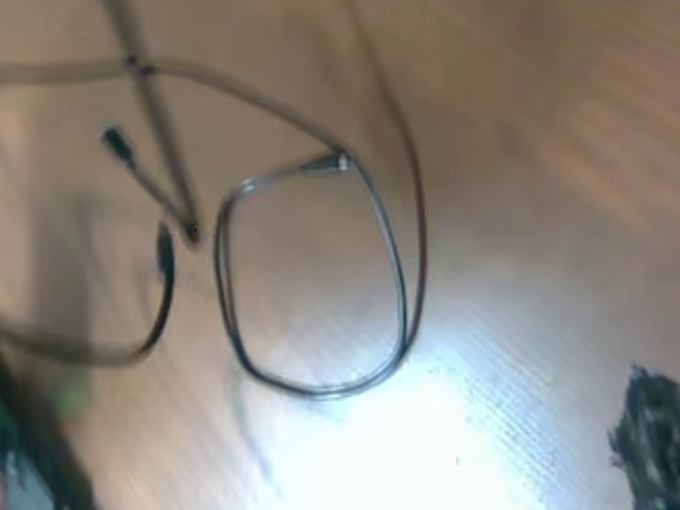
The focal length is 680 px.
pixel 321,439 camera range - 425 millimeters
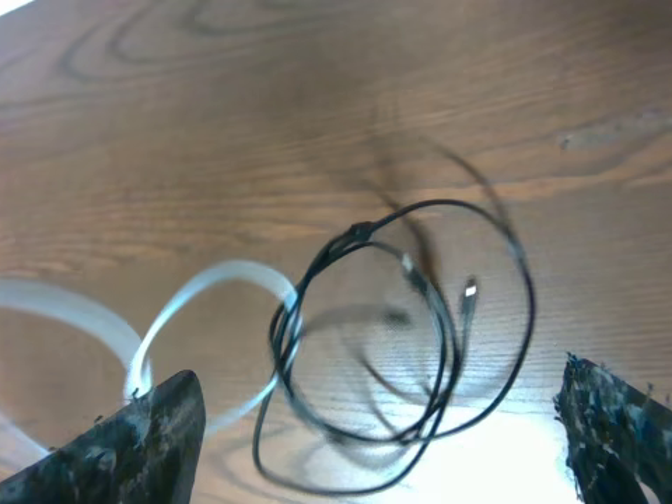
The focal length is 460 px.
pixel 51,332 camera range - 585 millimeters
